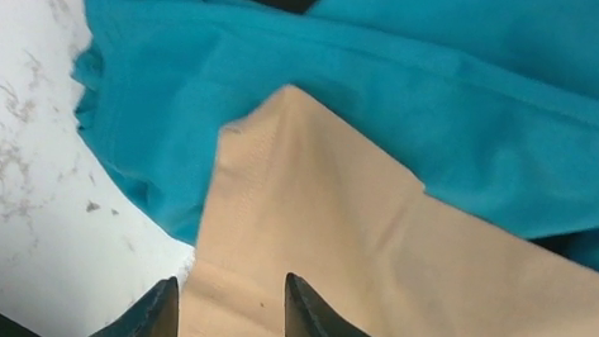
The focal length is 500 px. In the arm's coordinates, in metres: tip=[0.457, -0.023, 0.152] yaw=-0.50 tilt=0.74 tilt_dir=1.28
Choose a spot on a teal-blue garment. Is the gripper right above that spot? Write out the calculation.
Teal-blue garment: at (474, 51)
Spot straight below the gripper: (267, 236)
Error right in the image: about 0.085 m
Error up in the image: about 0.081 m
Image right, in the arm's axes = (cos(yaw), sin(yaw)) = (cos(-0.50), sin(-0.50)) = (0.878, -0.479)
Image up, in the arm's axes = (-sin(yaw), cos(yaw)) = (0.479, 0.878)
Move = error right * image right + error up * image up = 0.085 * (0.878, -0.479) + 0.081 * (0.479, 0.878) = (0.113, 0.030) m
Goal = tip + move = (0.457, -0.023) + (0.113, 0.030) = (0.570, 0.007) m
Length of the move = sqrt(0.113^2 + 0.030^2) = 0.117 m
Lined up (within 0.02 m)? 0.117 >= 0.02, so no
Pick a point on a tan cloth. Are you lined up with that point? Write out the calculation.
Tan cloth: at (485, 308)
Spot straight below the gripper: (267, 236)
Error right in the image: about 0.102 m
Error up in the image: about -0.032 m
Image right, in the arm's axes = (cos(yaw), sin(yaw)) = (cos(-0.50), sin(-0.50)) = (0.878, -0.479)
Image up, in the arm's axes = (-sin(yaw), cos(yaw)) = (0.479, 0.878)
Move = error right * image right + error up * image up = 0.102 * (0.878, -0.479) + (-0.032) * (0.479, 0.878) = (0.074, -0.077) m
Goal = tip + move = (0.457, -0.023) + (0.074, -0.077) = (0.531, -0.100) m
Length of the move = sqrt(0.074^2 + (-0.077)^2) = 0.107 m
Lined up (within 0.02 m)? 0.107 >= 0.02, so no
